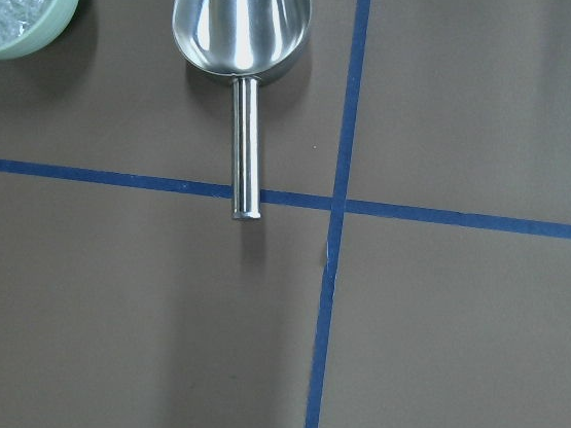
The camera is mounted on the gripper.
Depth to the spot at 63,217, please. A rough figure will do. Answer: 38 cm.
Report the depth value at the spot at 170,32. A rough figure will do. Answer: 37 cm.
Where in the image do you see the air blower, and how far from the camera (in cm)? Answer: No air blower in view.
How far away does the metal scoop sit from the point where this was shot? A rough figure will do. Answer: 34 cm.
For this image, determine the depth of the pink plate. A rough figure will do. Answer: Can't see any pink plate.
